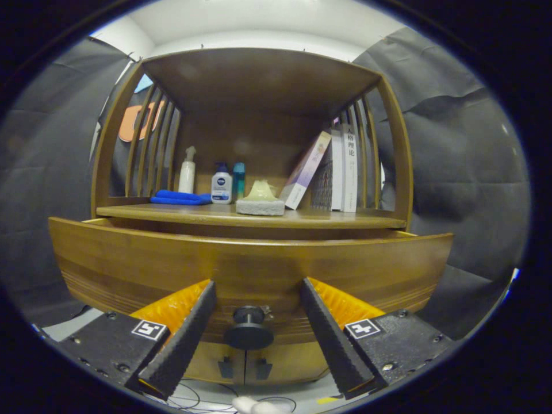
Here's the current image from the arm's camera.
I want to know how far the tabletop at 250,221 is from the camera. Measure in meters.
Close to 0.232 meters.
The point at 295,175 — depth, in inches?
It's about 19.8 inches away.
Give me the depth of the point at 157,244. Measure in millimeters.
I'd say 135 millimeters.
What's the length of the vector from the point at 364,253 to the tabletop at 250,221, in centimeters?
About 14.2 centimeters.
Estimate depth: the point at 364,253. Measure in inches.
It's about 6.3 inches away.
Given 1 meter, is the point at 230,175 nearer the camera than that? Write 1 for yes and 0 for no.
1
